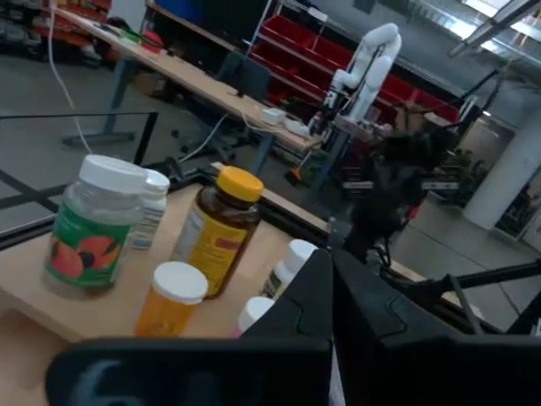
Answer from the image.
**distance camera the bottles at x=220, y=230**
Approximately 0.36 m

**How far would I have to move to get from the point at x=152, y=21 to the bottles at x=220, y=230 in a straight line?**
Approximately 4.00 m

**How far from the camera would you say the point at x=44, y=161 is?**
Approximately 2.35 m

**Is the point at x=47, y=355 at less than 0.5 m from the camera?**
Yes

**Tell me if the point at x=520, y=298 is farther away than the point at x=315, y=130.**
Yes

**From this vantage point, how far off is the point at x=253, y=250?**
Approximately 0.64 m

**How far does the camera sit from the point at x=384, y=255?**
Approximately 0.76 m

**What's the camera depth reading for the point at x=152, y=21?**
Approximately 3.74 m

